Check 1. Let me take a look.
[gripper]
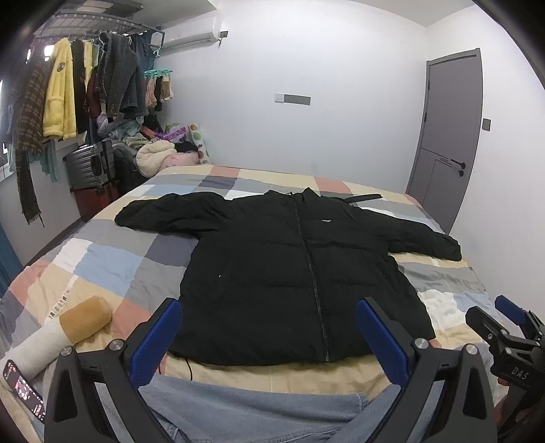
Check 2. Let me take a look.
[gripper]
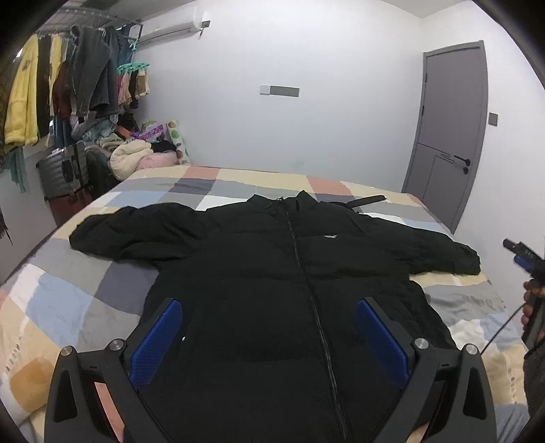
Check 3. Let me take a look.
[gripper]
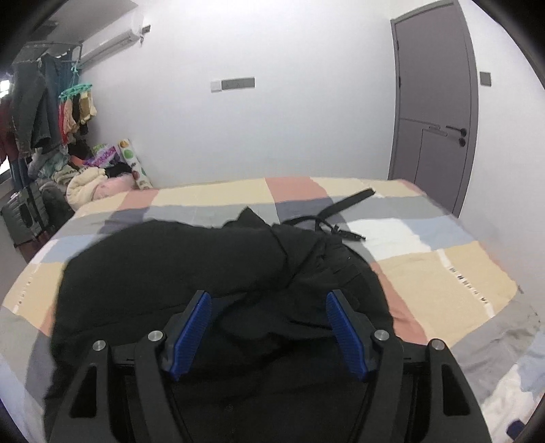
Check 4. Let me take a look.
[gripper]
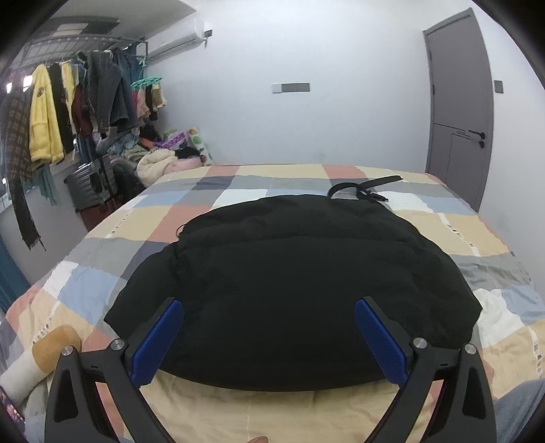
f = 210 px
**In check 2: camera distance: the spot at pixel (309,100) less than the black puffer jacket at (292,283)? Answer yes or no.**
No.

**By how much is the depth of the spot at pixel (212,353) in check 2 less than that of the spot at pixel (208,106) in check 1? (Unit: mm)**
1583 mm.

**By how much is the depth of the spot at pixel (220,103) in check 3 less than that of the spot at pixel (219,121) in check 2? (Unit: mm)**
348 mm.

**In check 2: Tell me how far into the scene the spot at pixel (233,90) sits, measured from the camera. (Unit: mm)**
1539 mm.

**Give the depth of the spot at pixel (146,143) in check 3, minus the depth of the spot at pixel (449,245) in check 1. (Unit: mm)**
827 mm.

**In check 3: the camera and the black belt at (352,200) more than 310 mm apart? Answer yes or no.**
Yes.

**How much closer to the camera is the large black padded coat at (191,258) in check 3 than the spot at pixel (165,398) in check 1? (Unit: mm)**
33 mm.

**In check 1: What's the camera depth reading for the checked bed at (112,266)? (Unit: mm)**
482 mm.

